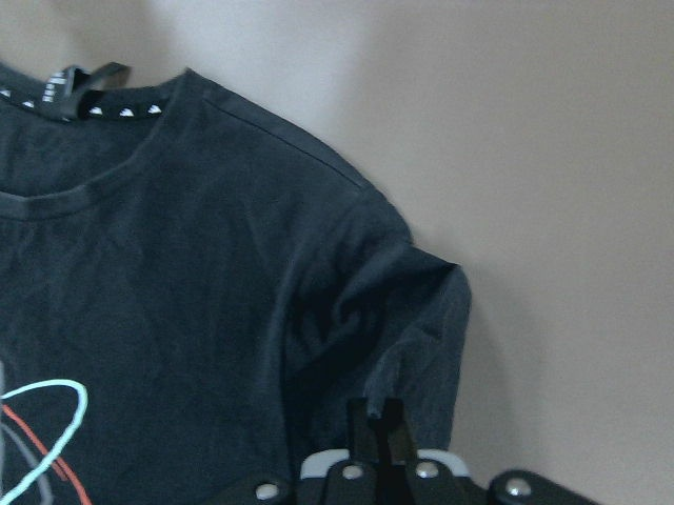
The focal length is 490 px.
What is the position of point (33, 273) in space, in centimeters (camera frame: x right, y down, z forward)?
(-20.7, 1.5, 32.9)

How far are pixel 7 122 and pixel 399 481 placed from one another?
400 mm

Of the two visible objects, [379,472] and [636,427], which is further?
[636,427]

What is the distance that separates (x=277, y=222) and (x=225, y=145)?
0.223ft

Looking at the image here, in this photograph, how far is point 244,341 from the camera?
295 mm

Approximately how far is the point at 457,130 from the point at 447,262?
84 millimetres

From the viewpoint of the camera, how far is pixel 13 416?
0.304 meters

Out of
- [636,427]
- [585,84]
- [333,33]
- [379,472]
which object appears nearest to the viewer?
[379,472]

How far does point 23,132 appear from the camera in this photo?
36.3 cm

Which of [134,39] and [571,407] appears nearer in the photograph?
[571,407]

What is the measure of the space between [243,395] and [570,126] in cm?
24.7

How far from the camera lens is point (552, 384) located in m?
0.246

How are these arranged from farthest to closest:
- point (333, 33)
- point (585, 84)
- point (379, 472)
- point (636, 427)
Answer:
point (333, 33) → point (585, 84) → point (636, 427) → point (379, 472)

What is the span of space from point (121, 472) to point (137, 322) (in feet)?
0.291

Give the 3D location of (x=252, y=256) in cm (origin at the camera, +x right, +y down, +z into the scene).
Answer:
(-5.4, 0.3, 30.4)

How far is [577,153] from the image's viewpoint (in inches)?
10.79

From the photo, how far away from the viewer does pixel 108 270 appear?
0.319 meters

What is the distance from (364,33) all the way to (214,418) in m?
0.270

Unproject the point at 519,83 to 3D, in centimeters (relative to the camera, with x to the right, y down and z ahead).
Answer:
(11.1, -10.3, 29.8)

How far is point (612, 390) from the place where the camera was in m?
0.239

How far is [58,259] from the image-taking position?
0.328 metres

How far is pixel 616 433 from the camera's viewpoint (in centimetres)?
23.5

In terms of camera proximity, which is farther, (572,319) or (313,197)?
(313,197)
